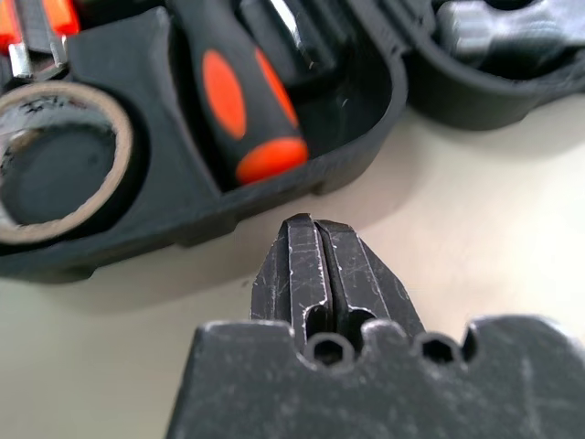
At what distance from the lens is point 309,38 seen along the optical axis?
0.409 feet

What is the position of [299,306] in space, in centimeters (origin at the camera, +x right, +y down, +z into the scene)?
(0.2, 1.5, 6.3)

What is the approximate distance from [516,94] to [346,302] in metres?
0.087

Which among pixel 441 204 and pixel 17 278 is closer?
pixel 17 278

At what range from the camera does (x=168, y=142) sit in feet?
0.338

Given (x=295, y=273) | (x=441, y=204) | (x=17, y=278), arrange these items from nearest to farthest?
(x=295, y=273), (x=17, y=278), (x=441, y=204)

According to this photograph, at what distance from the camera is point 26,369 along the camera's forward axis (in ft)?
0.332

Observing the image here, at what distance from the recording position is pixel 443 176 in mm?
120

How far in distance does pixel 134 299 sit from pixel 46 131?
6.0 centimetres

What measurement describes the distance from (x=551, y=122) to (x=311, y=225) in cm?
9.9

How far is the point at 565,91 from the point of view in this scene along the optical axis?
10.9 centimetres

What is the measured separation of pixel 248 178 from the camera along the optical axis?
0.338ft

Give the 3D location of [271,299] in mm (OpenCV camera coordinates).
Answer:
(-3, 15, 67)

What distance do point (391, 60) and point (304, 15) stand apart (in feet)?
0.132

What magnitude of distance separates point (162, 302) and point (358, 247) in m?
0.063

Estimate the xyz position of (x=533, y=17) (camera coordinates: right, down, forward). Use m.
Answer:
(0.079, -0.064, 0.117)

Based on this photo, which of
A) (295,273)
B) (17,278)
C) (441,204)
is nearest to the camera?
(295,273)

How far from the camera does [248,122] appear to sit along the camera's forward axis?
102 mm

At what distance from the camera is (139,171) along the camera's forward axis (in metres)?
0.103

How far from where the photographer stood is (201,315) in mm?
105

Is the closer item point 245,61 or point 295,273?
point 295,273

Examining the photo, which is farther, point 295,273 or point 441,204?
point 441,204

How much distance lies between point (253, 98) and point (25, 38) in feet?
0.290
